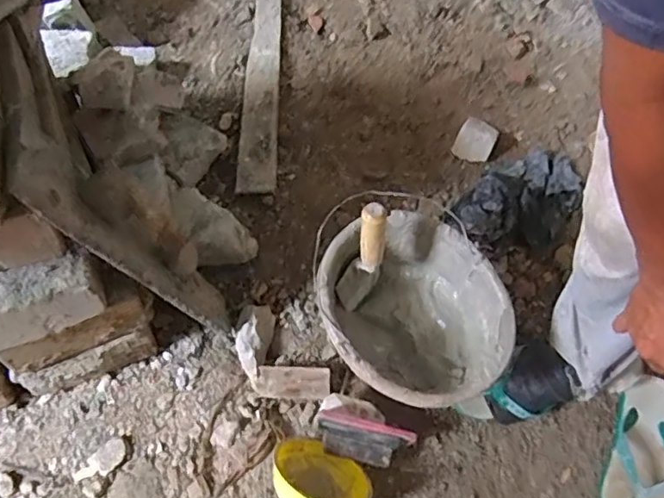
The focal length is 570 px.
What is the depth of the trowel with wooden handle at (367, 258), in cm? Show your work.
Edges: (383, 205), (346, 310)
True span ~ 16.5 cm
Apparent span = sqrt((383 - 346)**2 + (310 - 205)**2) = 111 px
Depth = focal length * true span / apparent span = 570 * 16.5 / 111 = 84.7 cm
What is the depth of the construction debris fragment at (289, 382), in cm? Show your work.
Edges: (249, 381), (330, 384)
True span ~ 13.0 cm
Apparent span = sqrt((330 - 249)**2 + (384 - 381)**2) = 81 px
Depth = focal length * true span / apparent span = 570 * 13.0 / 81 = 91.5 cm
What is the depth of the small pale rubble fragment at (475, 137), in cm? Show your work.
Edges: (484, 121), (466, 161)
True span ~ 9.2 cm
Apparent span = sqrt((484 - 466)**2 + (161 - 121)**2) = 44 px
Depth = focal length * true span / apparent span = 570 * 9.2 / 44 = 119.2 cm
